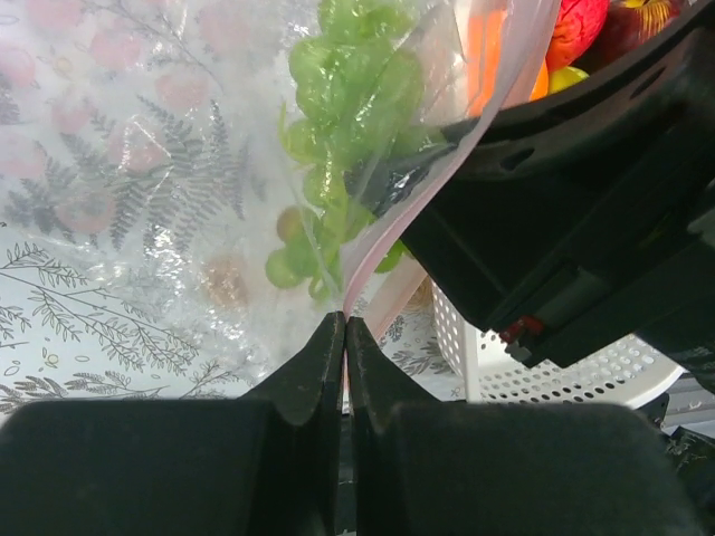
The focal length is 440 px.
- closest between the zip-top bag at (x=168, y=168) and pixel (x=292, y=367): Pixel (x=292, y=367).
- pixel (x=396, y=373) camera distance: 3.7 inches.
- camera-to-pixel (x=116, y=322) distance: 11.3 inches.
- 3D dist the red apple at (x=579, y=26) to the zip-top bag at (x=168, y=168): 10.9 inches.
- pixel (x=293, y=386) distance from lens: 3.3 inches.
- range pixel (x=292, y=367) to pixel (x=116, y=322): 9.4 inches.
